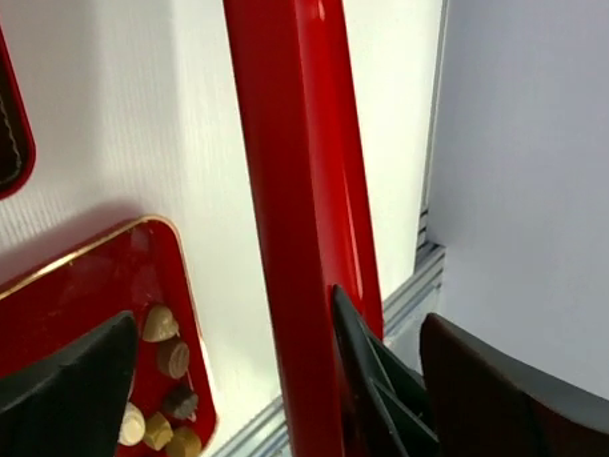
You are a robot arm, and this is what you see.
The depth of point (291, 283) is 13.7 cm.
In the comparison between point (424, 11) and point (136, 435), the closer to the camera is point (136, 435).
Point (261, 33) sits 12.1 cm from the camera.
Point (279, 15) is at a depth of 12.0 cm.
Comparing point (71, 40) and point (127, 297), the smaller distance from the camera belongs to point (71, 40).
